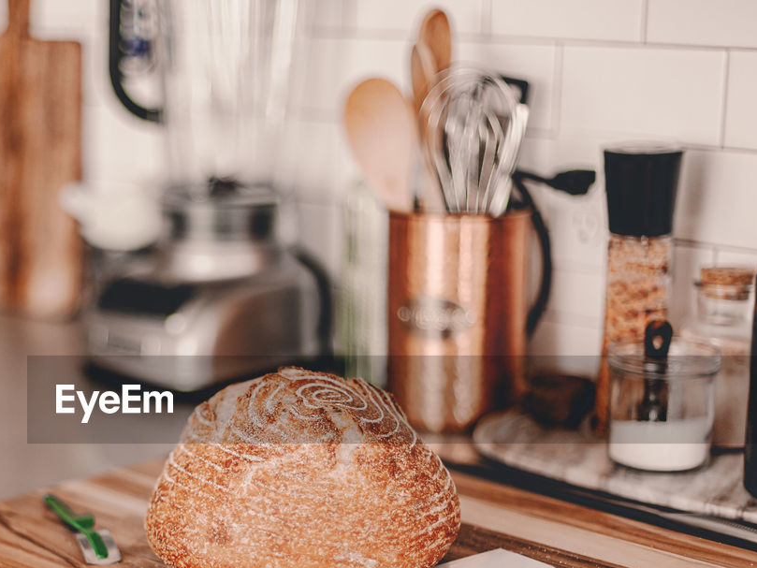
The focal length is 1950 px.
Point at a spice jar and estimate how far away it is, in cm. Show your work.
Position in the image: (635, 246)
Endpoints: (603, 430), (650, 145)
Size in the image = sqrt((650 - 603)^2 + (430 - 145)^2) = 289 px
Actual size: about 20.1 cm
Distance from the camera = focal length * actual size / size in the image = 1950 * 20.1 / 289 = 135.6 cm
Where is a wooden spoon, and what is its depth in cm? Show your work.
Position in the image: (420, 123)
Endpoints: (419, 42), (431, 212)
Size in the image = sqrt((431 - 419)^2 + (212 - 42)^2) = 170 px
Actual size: about 12.7 cm
Distance from the camera = focal length * actual size / size in the image = 1950 * 12.7 / 170 = 145.7 cm
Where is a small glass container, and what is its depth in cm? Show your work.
Position in the image: (731, 341)
Endpoints: (720, 266), (733, 448)
Size in the image = sqrt((733 - 720)^2 + (448 - 266)^2) = 182 px
Actual size: about 12.5 cm
Distance from the camera = focal length * actual size / size in the image = 1950 * 12.5 / 182 = 133.9 cm
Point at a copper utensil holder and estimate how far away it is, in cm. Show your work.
Position in the image: (456, 314)
Endpoints: (449, 429), (463, 213)
Size in the image = sqrt((463 - 449)^2 + (429 - 213)^2) = 216 px
Actual size: about 15.8 cm
Distance from the camera = focal length * actual size / size in the image = 1950 * 15.8 / 216 = 142.6 cm
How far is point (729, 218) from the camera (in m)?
1.38
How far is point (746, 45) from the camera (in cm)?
134.8
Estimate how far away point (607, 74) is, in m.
1.43
